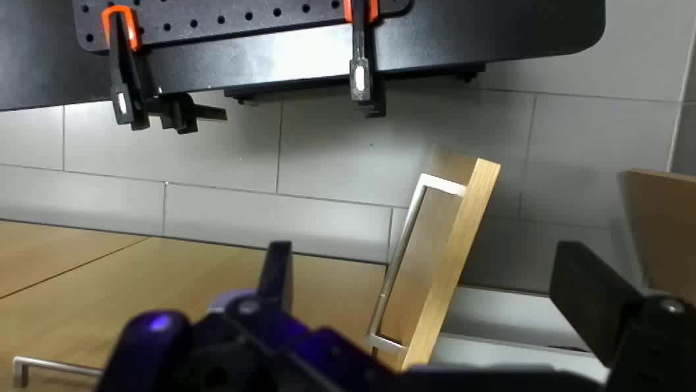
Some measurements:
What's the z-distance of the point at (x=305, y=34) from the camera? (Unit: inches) 17.0 inches
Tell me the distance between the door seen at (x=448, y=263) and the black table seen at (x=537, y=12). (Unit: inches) 8.6 inches
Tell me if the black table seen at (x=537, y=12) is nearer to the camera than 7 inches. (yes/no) no
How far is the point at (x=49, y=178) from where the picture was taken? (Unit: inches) 58.2 inches
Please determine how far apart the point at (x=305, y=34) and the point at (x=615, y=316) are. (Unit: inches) 14.5 inches
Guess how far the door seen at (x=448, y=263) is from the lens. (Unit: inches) 16.2 inches
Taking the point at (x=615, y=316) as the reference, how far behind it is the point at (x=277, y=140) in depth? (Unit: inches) 49.8 inches
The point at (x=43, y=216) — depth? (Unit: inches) 58.8 inches
